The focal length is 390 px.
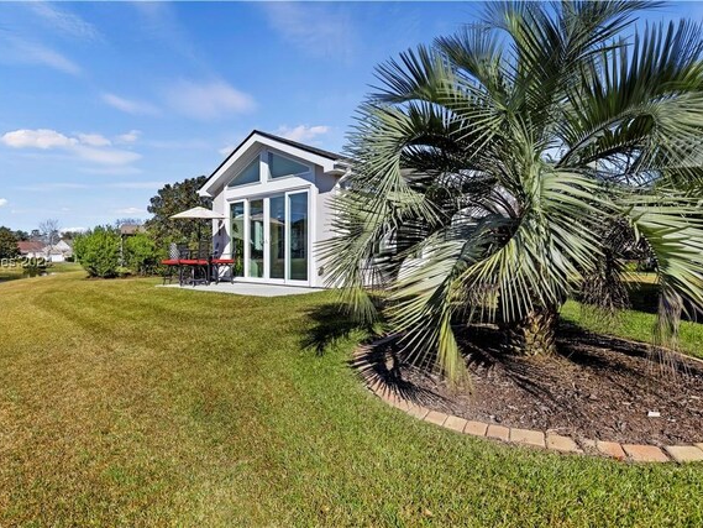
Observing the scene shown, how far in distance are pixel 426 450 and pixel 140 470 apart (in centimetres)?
219

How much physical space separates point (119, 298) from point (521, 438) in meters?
10.9

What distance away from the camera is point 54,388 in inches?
185

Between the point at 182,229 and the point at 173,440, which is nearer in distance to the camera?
the point at 173,440

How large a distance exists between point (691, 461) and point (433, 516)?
2.02 m

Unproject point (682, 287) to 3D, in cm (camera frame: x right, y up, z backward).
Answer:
(214, -15, -252)

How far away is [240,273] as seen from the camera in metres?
14.5

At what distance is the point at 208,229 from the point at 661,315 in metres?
25.5

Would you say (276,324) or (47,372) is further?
(276,324)

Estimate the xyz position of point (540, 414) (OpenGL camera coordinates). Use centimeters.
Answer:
(173, -138, -357)

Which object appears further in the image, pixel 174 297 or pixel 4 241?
pixel 4 241

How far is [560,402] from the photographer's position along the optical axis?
377 centimetres

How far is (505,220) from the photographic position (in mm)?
3869

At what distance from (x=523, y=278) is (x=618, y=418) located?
169 cm

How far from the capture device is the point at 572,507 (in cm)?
239

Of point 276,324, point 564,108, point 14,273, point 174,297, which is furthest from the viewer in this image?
point 14,273

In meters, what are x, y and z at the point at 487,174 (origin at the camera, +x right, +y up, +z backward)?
(1.58, 1.03, -4.53)

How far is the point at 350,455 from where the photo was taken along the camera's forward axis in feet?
9.93

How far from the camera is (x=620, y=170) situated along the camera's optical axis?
13.8 ft

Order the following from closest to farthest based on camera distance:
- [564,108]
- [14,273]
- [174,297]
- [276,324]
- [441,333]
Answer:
[441,333] < [564,108] < [276,324] < [174,297] < [14,273]

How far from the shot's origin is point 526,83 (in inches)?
141

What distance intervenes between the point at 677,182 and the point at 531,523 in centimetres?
318

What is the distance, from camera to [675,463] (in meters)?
2.80
